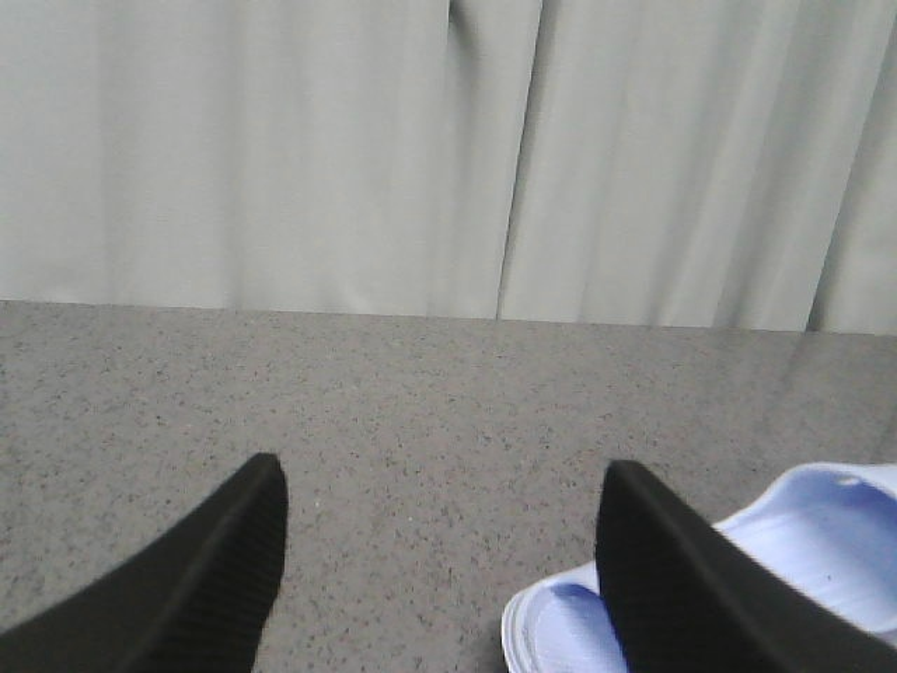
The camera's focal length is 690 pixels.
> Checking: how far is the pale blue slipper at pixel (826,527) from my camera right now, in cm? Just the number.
35.9
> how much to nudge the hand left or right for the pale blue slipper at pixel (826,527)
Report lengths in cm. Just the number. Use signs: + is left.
-19.7
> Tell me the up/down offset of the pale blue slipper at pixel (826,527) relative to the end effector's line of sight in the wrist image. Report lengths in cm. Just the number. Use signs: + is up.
-15.9
